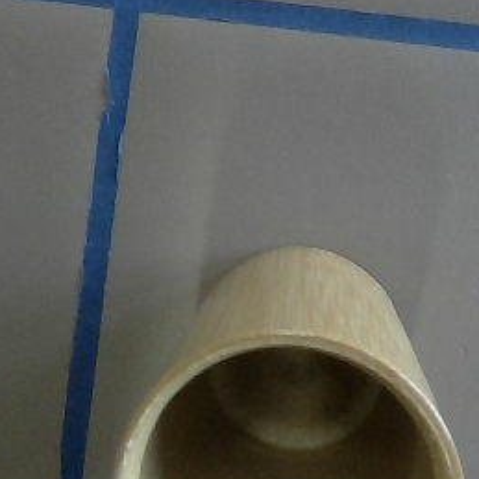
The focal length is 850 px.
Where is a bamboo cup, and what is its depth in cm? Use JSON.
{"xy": [287, 459], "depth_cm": 31.2}
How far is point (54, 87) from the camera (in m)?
0.33
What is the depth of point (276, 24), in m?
0.33
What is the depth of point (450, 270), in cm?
32.6
